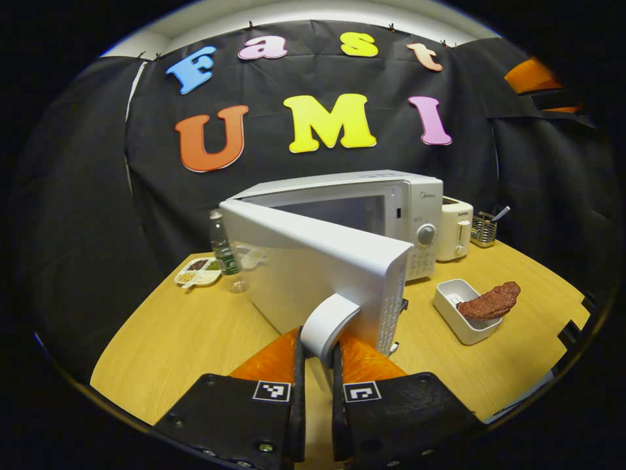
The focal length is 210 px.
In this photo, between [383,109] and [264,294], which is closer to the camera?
[264,294]

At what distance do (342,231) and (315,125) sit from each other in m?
0.735

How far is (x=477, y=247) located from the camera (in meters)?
0.495

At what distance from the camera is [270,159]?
0.713 meters

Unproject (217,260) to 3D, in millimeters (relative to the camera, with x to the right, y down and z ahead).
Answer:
(-216, 63, 433)

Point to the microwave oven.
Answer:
[356, 215]

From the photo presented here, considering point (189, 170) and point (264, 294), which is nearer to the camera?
point (264, 294)

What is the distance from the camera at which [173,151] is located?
618 millimetres

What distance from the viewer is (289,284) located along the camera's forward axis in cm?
18.4

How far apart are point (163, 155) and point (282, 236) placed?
2.647ft

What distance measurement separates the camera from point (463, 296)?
1.023 feet

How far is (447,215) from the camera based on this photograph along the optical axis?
1.336 feet

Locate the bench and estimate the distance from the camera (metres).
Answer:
(180, 340), 0.291 metres

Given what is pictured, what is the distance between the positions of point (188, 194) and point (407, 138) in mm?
907

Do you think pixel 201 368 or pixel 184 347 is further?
pixel 184 347

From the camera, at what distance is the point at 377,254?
0.103 metres

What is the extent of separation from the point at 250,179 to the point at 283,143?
0.197 meters

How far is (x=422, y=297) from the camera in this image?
354 millimetres

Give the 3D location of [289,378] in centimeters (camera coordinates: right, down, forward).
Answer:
(-1.2, 7.7, 7.7)
